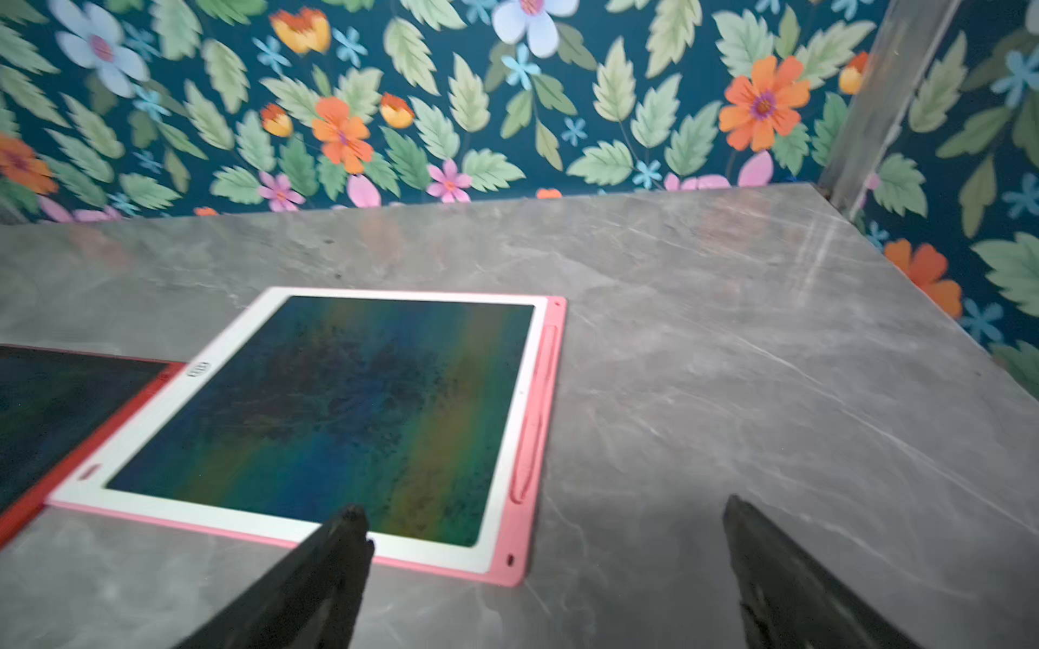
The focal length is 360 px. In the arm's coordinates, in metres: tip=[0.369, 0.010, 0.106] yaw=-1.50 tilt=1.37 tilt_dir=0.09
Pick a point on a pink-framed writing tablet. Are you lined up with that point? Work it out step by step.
Pink-framed writing tablet: at (376, 399)
Where the gripper would land, going straight down: (546, 636)
Offset right in the image ≈ -0.111 m
Offset up in the image ≈ 0.119 m
Image right, in the arm's axes = (cos(yaw), sin(yaw)) = (cos(-1.50), sin(-1.50)) = (0.071, -0.997)
Image up, in the arm's axes = (-sin(yaw), cos(yaw)) = (0.997, 0.071)
Move = offset right × image right + offset up × image up = -0.111 × (0.071, -0.997) + 0.119 × (0.997, 0.071) = (0.111, 0.119) m
Goal = tip + move = (0.369, 0.010) + (0.111, 0.119) = (0.480, 0.129) m
Length of the move = √(0.111² + 0.119²) = 0.163 m
Lined up (within 0.02 m)? 0.163 ≥ 0.02, so no
